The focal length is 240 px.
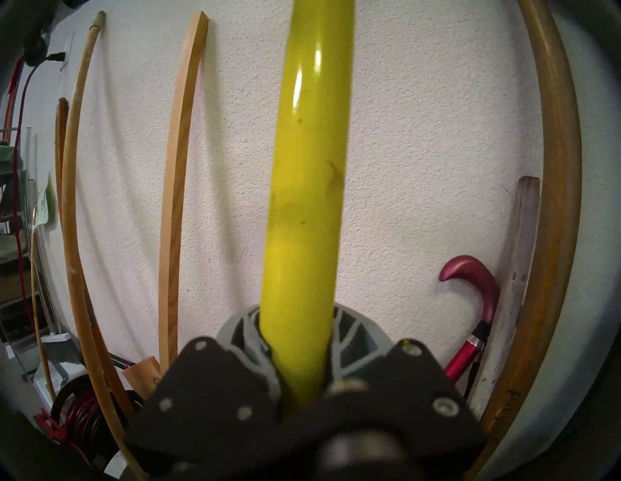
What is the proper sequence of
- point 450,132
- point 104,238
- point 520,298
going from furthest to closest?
1. point 104,238
2. point 450,132
3. point 520,298

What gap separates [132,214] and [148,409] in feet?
1.498

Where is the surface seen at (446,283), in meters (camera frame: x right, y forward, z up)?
(0.155, 0.250, -0.054)

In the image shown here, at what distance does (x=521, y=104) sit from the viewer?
0.611 ft

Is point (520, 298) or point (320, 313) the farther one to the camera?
point (520, 298)

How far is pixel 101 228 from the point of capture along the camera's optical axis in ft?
1.509

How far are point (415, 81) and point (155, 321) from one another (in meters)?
0.595

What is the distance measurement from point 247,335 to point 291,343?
0.056 ft

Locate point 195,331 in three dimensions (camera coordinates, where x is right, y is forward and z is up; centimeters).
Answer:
(-20.9, 41.9, -17.9)

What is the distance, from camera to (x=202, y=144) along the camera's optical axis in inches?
12.68

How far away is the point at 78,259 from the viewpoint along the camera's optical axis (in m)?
0.319

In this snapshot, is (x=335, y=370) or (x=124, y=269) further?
(x=124, y=269)

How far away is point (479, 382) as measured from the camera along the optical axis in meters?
0.195

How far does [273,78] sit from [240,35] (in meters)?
0.083

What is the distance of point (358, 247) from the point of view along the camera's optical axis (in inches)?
10.95

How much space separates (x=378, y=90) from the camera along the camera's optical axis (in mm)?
236

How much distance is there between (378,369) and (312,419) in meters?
0.027

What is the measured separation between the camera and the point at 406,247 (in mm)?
259

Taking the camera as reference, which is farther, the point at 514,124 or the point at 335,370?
the point at 514,124

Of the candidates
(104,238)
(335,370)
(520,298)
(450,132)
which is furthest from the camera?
(104,238)

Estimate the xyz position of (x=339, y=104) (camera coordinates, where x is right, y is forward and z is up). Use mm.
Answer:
(12, 86, 50)

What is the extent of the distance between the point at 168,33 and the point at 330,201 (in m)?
0.428

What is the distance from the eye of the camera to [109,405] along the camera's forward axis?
0.306m
